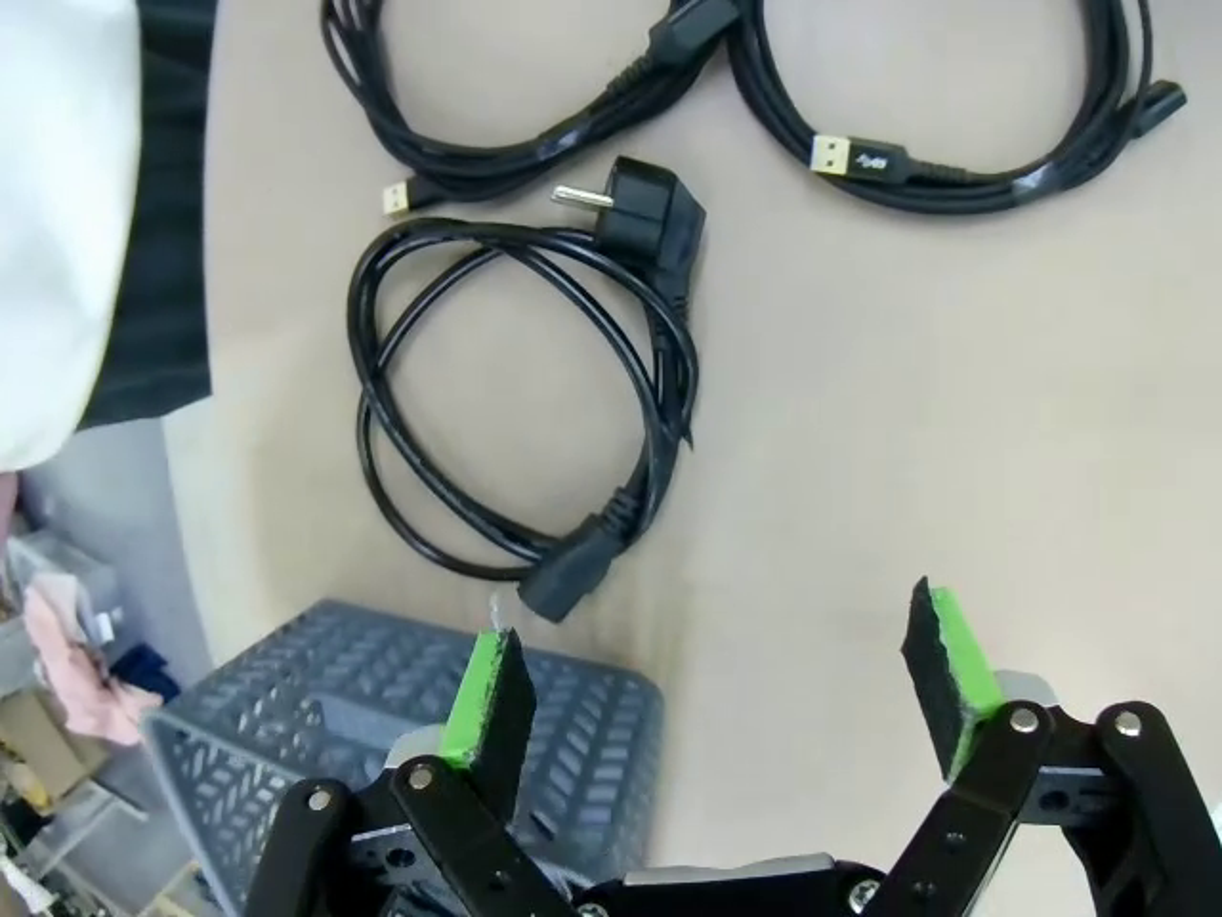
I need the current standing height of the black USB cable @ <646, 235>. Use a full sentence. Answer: As it sits, the black USB cable @ <646, 235> is 39 mm tall.
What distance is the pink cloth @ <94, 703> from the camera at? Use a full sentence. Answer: From the look of it, the pink cloth @ <94, 703> is 1791 mm from the camera.
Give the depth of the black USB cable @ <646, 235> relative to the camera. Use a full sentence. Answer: Seen from the camera, the black USB cable @ <646, 235> lies at a depth of 225 mm.
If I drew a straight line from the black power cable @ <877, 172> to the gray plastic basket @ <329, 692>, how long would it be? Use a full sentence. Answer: The segment joining the black power cable @ <877, 172> and the gray plastic basket @ <329, 692> has a length of 295 mm.
